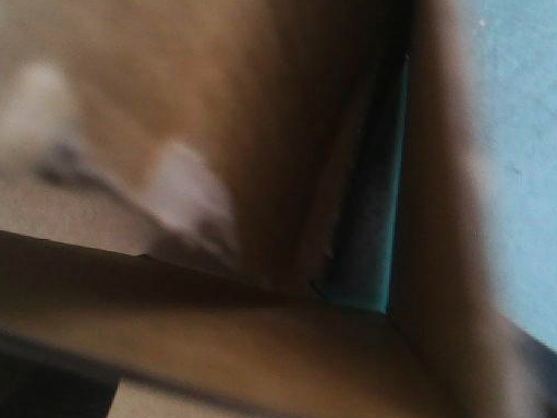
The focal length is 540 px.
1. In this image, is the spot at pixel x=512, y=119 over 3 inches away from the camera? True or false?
True
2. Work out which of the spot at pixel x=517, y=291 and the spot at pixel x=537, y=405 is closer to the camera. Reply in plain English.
Should be the spot at pixel x=537, y=405.
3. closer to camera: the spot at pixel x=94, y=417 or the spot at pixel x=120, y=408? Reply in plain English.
The spot at pixel x=94, y=417, by the look of it.
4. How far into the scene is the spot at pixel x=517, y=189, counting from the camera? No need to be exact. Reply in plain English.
Depth: 8 inches.
